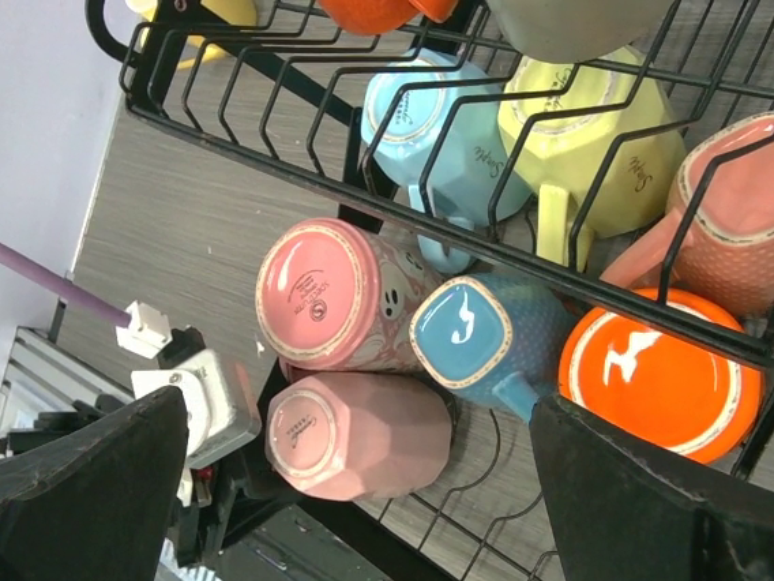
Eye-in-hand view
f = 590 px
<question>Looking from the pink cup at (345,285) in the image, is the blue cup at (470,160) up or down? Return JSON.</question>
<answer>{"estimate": "up"}</answer>
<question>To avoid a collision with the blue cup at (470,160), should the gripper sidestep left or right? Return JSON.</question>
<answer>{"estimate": "left"}</answer>
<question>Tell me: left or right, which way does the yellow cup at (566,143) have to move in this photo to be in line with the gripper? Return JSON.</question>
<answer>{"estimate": "left"}</answer>
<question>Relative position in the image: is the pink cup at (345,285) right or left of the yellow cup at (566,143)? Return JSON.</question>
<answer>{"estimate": "left"}</answer>
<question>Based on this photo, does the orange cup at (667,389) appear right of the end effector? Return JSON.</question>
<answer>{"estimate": true}</answer>
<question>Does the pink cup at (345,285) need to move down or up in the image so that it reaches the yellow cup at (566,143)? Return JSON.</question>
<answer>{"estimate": "up"}</answer>
